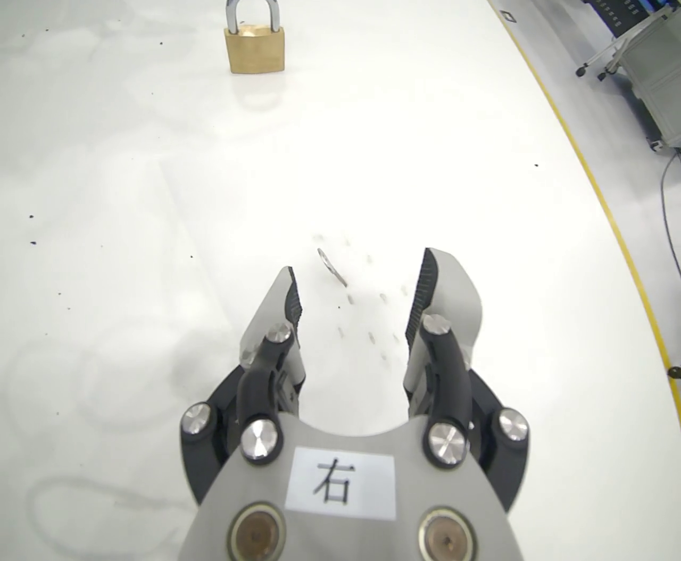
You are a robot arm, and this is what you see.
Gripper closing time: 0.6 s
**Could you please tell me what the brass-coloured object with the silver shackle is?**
It is a padlock.

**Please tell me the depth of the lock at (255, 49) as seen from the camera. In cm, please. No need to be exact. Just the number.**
19

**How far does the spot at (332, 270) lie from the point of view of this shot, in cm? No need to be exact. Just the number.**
18

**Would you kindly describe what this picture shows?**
A two-fingered robot gripper with a white label is held over a white surface that has a thin metallic item between the fingers and a brass padlock further away, with a yellow line and some wheeled equipment off to the right.

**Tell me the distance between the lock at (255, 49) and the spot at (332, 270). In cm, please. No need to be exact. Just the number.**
18

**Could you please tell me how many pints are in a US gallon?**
Eight pints

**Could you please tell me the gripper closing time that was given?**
The gripper closing time is 0.6 s.

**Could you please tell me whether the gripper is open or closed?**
The gripper is open.

